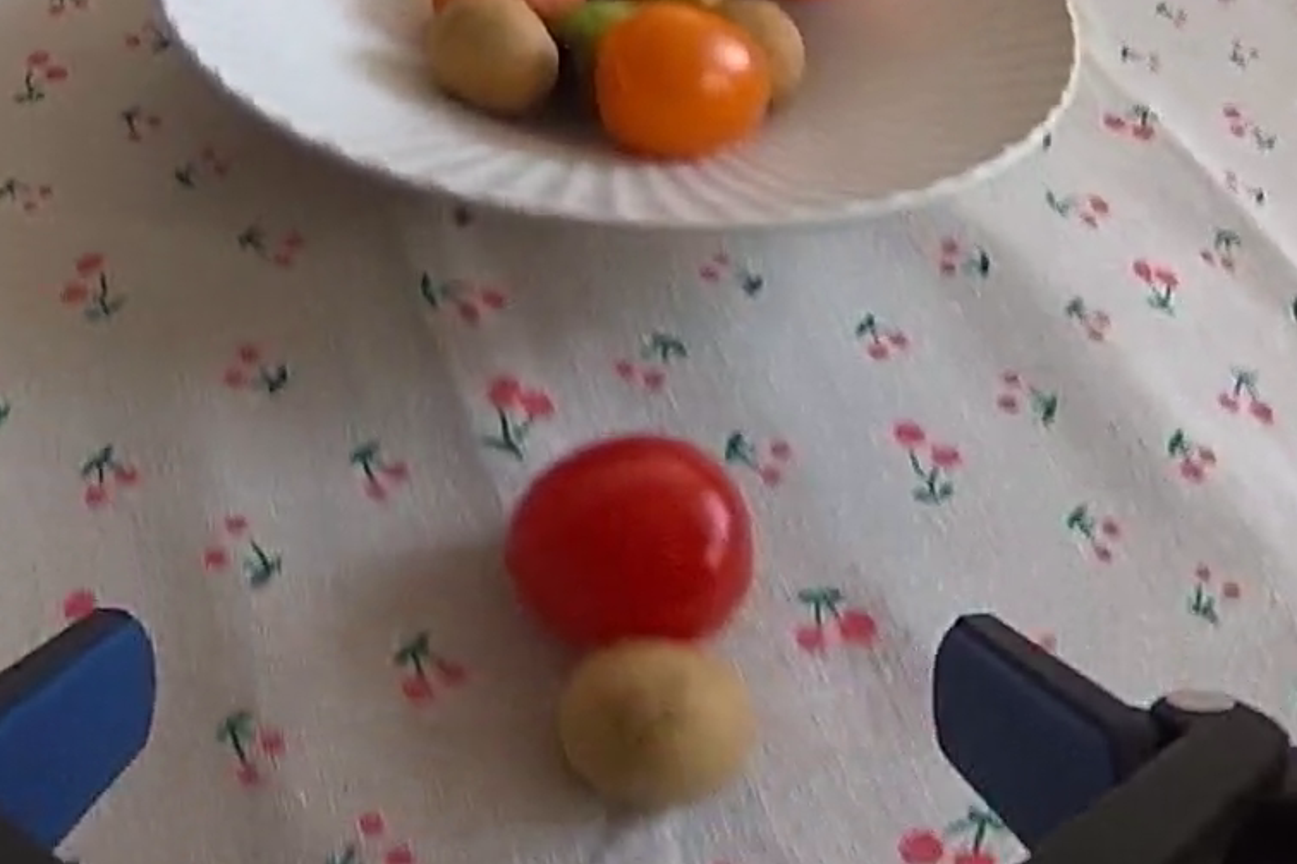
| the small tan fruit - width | 27 millimetres. |
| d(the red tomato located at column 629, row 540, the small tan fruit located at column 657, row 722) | 28 millimetres. |
